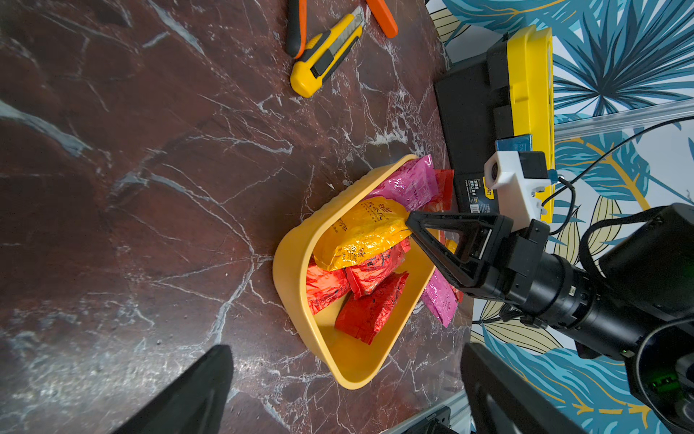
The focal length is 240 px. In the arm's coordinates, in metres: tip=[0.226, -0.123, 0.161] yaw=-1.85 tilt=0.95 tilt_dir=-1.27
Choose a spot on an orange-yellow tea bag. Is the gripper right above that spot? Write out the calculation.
Orange-yellow tea bag: pixel (361, 237)
Where the gripper would land: (202, 284)
Offset right in the picture ≈ 0.112 m
Offset up in the picture ≈ 0.032 m
Picture right, in the arm's axes = (cos(yaw), sin(yaw)) = (cos(-1.85), sin(-1.85)) = (-0.276, -0.961)
Picture up, in the arm's axes = (-sin(yaw), cos(yaw)) = (0.961, -0.276)
Move = offset right × picture right + offset up × picture up = 0.112 × (-0.276, -0.961) + 0.032 × (0.961, -0.276) = (0.000, -0.116) m
New position = tip + move = (0.226, -0.123) + (0.000, -0.116) = (0.226, -0.239) m
Length of the move = √(0.000² + (-0.116)²) = 0.116 m
Lined up (within 0.02 m)? 0.116 ≥ 0.02, so no
